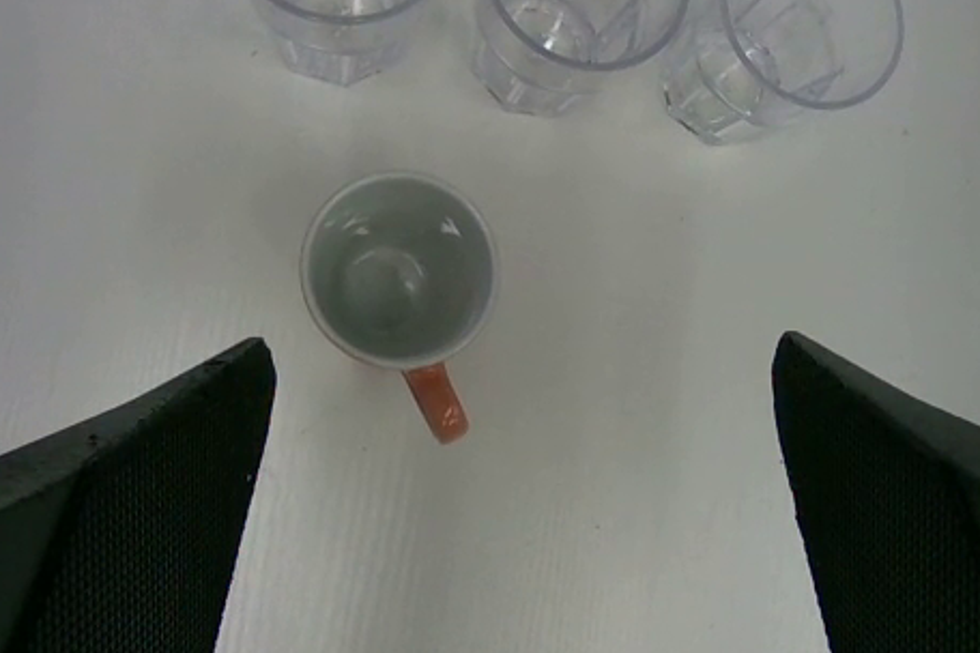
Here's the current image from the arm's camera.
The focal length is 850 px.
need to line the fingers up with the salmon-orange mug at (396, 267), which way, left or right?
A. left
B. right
A
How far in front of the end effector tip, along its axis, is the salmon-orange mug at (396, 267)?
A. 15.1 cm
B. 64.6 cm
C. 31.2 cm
A
